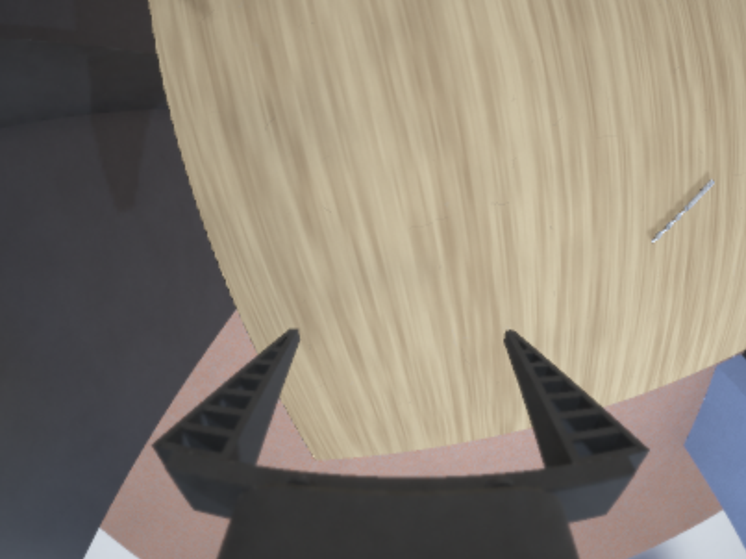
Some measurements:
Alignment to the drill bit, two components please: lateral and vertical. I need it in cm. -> 18.8 cm right; 4.7 cm up
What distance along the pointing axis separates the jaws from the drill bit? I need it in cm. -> about 7.7 cm
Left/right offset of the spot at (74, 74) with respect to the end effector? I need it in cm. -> 33.0 cm left
